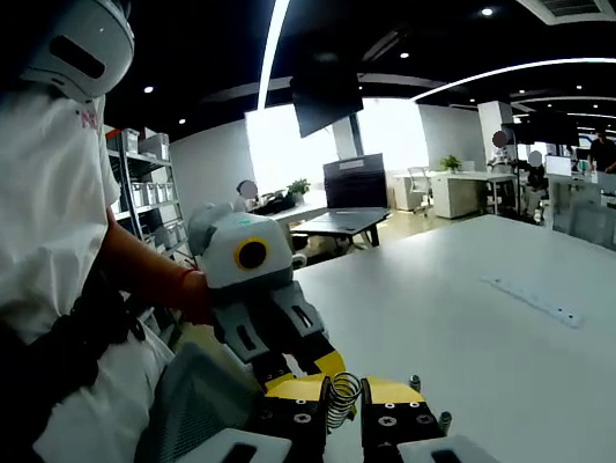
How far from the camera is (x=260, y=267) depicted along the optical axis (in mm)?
192

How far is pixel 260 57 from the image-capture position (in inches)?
104.54

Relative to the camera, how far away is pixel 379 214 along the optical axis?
3.077ft

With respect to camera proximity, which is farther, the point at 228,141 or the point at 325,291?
the point at 228,141

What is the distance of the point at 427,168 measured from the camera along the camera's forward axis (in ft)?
15.520

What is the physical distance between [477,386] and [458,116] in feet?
20.582

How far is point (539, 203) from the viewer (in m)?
2.670

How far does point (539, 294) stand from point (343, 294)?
19.94 inches

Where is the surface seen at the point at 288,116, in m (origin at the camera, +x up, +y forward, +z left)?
(2.092, 4.111, 0.400)

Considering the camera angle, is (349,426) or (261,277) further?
(349,426)

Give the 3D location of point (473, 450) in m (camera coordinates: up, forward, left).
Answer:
(-0.058, 0.034, -0.043)

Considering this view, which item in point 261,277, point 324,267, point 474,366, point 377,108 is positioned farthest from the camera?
point 377,108

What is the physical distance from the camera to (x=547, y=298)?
0.341m

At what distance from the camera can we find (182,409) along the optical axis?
22.2cm

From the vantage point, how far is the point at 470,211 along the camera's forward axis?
11.590ft

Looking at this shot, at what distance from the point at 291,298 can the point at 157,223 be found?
3.126 m

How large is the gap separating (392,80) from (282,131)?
7.577ft

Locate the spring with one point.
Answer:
[341,398]
